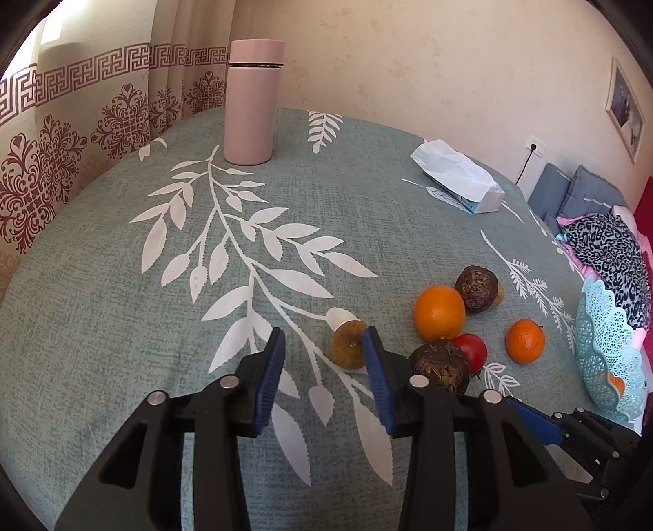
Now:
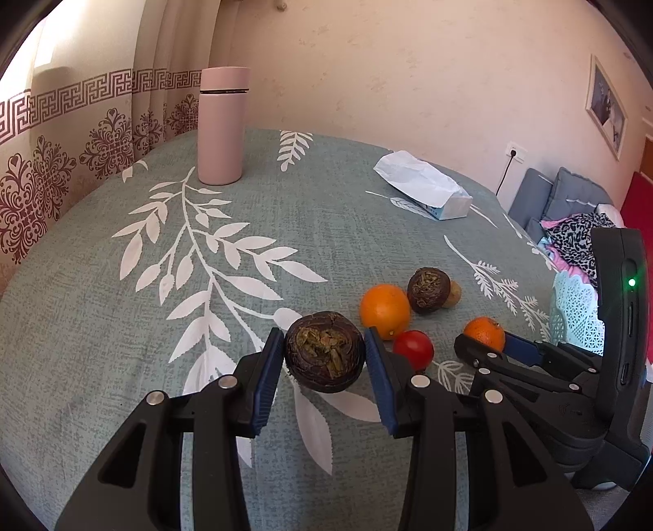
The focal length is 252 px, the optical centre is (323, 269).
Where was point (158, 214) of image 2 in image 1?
[184, 196]
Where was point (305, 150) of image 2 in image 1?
[336, 132]
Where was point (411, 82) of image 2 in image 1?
[435, 69]
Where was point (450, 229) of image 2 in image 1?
[485, 224]
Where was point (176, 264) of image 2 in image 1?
[208, 254]
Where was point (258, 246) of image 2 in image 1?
[300, 234]
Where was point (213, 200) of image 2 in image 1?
[244, 182]
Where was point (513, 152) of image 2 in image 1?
[533, 146]
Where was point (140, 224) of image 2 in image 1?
[162, 208]
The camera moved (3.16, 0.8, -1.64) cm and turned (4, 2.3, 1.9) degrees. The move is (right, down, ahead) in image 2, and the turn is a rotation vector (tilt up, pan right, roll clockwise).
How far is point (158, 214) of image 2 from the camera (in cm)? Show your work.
In image 1: (184, 196)
Lens distortion: too large to triangulate
Depth by eye ≈ 22.0 cm
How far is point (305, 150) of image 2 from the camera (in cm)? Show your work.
In image 1: (336, 132)
Lens distortion: too large to triangulate
Depth by eye ≈ 42.2 cm
